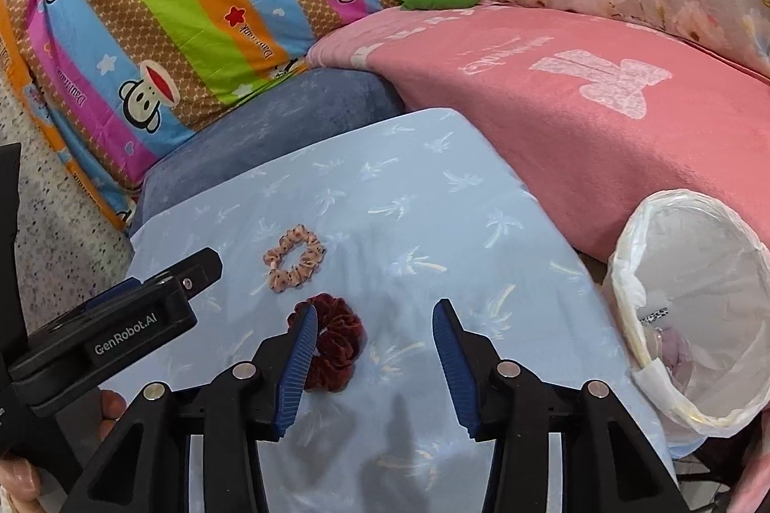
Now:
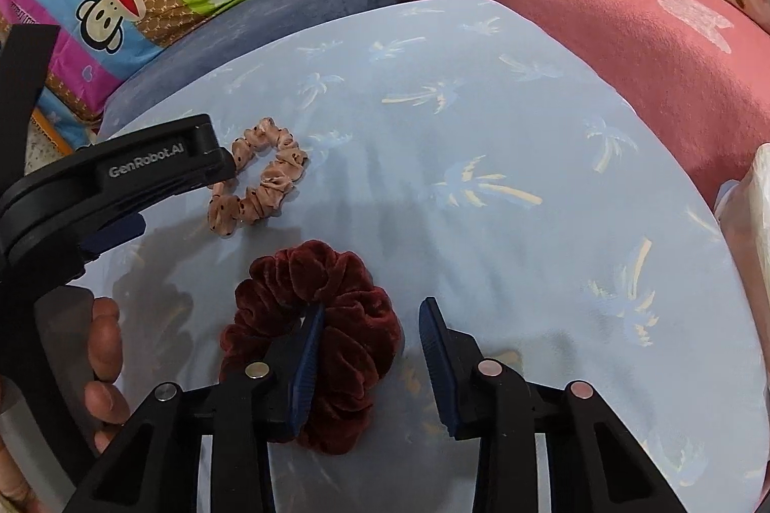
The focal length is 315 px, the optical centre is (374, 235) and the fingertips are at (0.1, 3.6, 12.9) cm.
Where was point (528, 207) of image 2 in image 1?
[439, 273]
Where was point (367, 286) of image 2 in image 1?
[347, 313]
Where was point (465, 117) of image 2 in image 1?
[413, 222]
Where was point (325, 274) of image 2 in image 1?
[327, 308]
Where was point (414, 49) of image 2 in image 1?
[390, 169]
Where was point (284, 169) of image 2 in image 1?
[312, 256]
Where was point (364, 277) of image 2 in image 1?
[346, 308]
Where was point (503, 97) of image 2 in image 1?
[438, 205]
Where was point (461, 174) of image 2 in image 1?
[406, 257]
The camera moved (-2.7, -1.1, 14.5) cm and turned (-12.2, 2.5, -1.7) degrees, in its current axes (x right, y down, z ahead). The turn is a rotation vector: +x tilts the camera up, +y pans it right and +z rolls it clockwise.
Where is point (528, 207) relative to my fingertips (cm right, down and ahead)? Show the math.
Same point in image 1: (439, 273)
Lens distortion: too large to triangulate
Depth by eye ≈ 13.5 cm
Right of the camera ≈ 7.2 cm
Down from the camera ≈ -1.3 cm
Offset = (right, down, depth) - fingertips = (7.2, -1.3, 13.5) - (0.1, 3.6, 12.9) = (7.1, -4.9, 0.6) cm
Would the fingertips close on that exact spot? no
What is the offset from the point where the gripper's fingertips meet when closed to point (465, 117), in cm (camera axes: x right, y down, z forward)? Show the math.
Same point in image 1: (413, 222)
Lens distortion: too large to triangulate
Depth by eye ≈ 17.4 cm
Right of the camera ≈ 5.5 cm
Down from the camera ≈ -7.1 cm
Offset = (right, down, depth) - fingertips = (5.5, -7.1, 17.4) - (0.1, 3.6, 12.9) = (5.4, -10.7, 4.5) cm
Would the fingertips close on that exact spot? no
